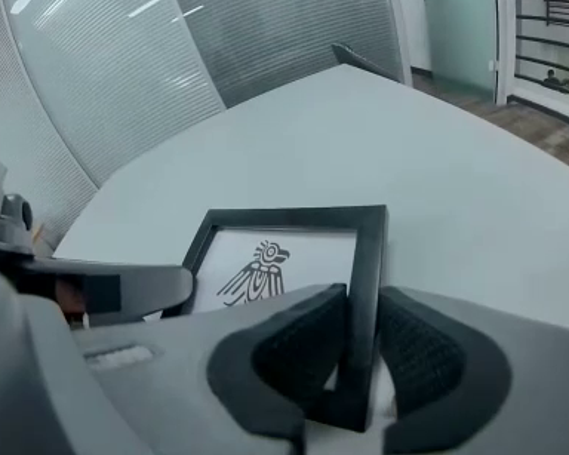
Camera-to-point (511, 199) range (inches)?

5.2 inches

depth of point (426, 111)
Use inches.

10.2 inches

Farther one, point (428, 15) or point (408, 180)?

point (428, 15)

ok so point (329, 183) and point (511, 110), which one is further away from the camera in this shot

point (511, 110)

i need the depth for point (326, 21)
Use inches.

34.9 inches

